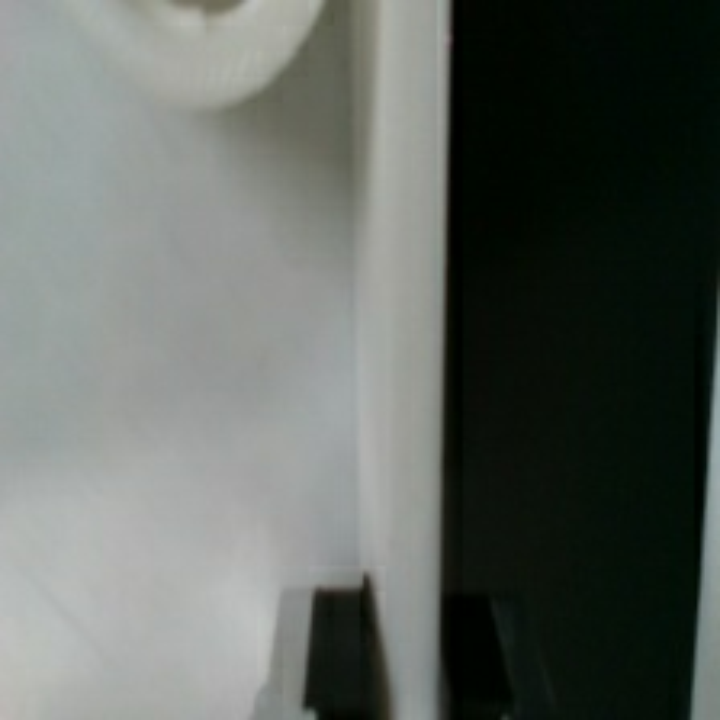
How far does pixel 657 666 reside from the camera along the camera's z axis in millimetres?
124
